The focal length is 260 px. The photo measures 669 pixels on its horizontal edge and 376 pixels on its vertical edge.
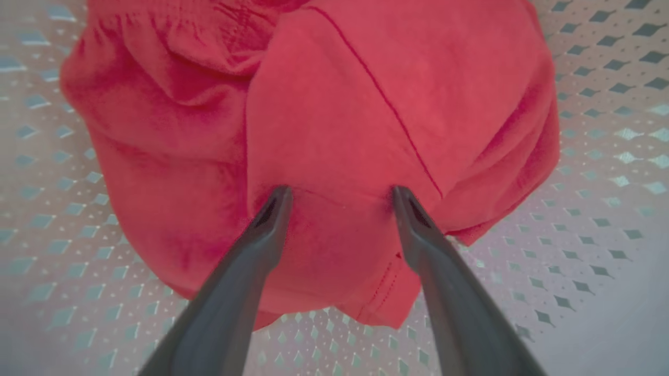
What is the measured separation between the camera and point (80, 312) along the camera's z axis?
94 millimetres

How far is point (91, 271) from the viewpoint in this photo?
0.106 meters

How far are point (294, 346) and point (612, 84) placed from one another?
0.762ft

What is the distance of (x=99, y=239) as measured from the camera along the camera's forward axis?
0.116 m

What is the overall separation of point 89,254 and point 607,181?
260 millimetres

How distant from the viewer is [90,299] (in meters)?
0.100

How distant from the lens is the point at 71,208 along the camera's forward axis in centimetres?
10.8

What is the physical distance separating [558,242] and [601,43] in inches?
4.10

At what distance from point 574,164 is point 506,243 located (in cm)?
6.2

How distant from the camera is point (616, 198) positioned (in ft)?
0.408

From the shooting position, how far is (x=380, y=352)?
0.145m

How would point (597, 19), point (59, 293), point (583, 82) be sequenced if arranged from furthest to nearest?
point (583, 82) > point (597, 19) > point (59, 293)

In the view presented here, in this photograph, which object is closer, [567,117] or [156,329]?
[156,329]

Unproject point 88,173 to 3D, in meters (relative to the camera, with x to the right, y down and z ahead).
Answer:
(-0.120, -0.003, 0.119)

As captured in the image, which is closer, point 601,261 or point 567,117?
point 601,261

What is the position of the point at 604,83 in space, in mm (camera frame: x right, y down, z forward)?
(141, -50, 125)

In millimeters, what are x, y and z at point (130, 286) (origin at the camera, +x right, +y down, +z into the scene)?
(-99, 52, 119)

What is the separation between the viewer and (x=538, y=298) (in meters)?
0.123

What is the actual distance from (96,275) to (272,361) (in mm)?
105

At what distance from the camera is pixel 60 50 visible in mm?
87

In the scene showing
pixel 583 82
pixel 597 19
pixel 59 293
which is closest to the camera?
pixel 59 293

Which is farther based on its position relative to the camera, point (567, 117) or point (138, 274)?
point (567, 117)
